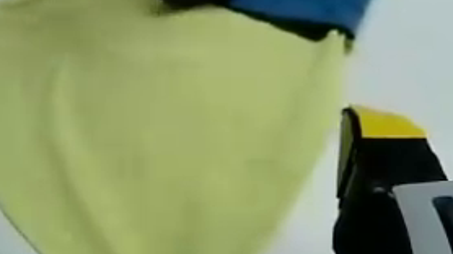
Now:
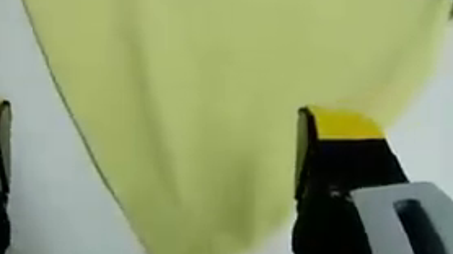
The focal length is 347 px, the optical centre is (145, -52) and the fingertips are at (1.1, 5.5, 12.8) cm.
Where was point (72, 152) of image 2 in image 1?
out of view
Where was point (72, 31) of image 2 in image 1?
[6, 166]
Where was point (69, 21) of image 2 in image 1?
[2, 159]
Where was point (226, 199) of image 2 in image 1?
out of view
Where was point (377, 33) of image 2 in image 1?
[274, 94]
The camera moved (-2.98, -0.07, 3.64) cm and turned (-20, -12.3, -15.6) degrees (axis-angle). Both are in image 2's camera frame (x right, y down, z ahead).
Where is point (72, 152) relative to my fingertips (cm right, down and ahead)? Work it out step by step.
Same point in image 1: out of view, so can't triangulate
Depth: about 15.0 cm
Right of the camera: about -3.7 cm
Down from the camera: about 10.3 cm
From the fingertips = (right, down, depth) - fingertips = (-3.7, 10.3, 15.0) - (1.1, 5.5, 12.8) = (-4.8, 4.8, 2.2) cm
If I closed now, would that point be between the fingertips? no
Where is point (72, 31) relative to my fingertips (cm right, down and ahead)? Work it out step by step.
Same point in image 1: (6, 166)
Lens distortion: too large to triangulate
Depth: about 20.1 cm
Right of the camera: about -4.4 cm
Down from the camera: about 5.0 cm
From the fingertips = (right, down, depth) - fingertips = (-4.4, 5.0, 20.1) - (1.1, 5.5, 12.8) = (-5.5, -0.5, 7.3) cm
If I closed now, would that point be between the fingertips? no
